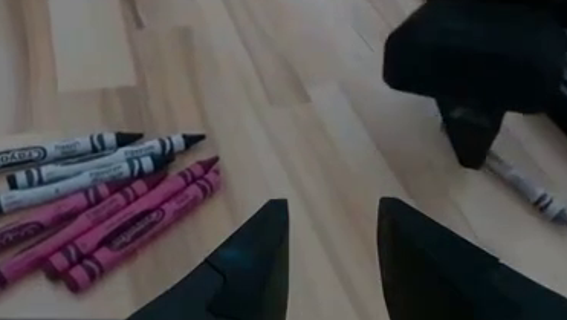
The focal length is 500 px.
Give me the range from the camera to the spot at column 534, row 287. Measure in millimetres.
68 millimetres

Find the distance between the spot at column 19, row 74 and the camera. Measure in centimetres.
26.8 centimetres

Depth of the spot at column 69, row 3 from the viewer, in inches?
12.4 inches

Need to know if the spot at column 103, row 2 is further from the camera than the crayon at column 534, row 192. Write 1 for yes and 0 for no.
1

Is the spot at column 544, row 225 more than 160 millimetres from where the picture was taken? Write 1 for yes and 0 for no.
1

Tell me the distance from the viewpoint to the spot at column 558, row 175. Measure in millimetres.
292 millimetres

